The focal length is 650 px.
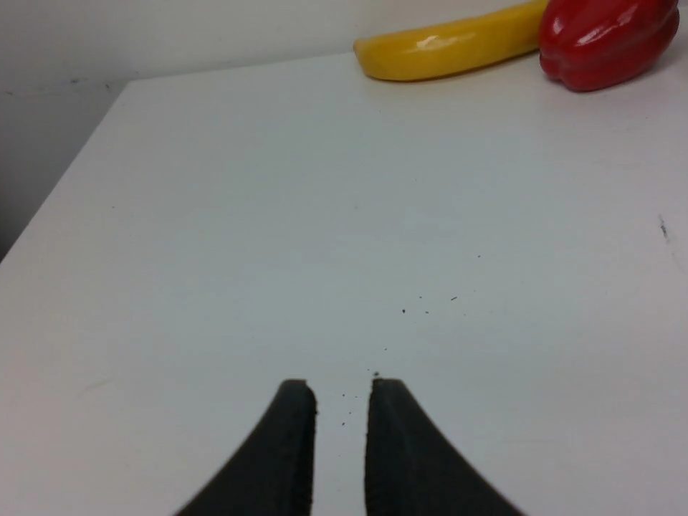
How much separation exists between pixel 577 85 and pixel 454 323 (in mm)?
215

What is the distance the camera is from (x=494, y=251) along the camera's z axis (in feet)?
1.111

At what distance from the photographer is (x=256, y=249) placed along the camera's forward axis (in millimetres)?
371

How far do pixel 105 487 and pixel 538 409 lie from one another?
18.2cm

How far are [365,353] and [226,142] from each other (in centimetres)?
22.9

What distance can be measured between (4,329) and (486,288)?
261 millimetres

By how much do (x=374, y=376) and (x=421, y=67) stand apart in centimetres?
26.4

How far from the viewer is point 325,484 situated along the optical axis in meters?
0.255

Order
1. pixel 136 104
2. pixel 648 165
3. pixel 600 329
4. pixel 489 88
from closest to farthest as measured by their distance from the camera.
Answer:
pixel 600 329 < pixel 648 165 < pixel 489 88 < pixel 136 104

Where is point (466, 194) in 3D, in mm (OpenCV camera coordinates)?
(71, -37, 376)

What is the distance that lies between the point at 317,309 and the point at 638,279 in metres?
0.154

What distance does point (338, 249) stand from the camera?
1.178 feet

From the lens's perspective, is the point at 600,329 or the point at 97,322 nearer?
the point at 600,329

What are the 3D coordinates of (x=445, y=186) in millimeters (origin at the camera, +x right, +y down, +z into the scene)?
(60, -42, 385)

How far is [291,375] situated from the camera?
0.298m

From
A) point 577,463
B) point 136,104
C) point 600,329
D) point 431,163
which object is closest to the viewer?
point 577,463

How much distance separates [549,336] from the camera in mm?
292

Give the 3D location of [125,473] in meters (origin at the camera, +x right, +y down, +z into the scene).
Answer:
(-0.093, 0.092, 0.273)

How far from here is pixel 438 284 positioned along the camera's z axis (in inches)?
12.85

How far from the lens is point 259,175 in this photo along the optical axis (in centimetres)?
42.7

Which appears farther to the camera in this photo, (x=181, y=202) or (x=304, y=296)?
(x=181, y=202)

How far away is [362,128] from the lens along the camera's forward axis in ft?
1.471

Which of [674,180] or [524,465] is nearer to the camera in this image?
[524,465]
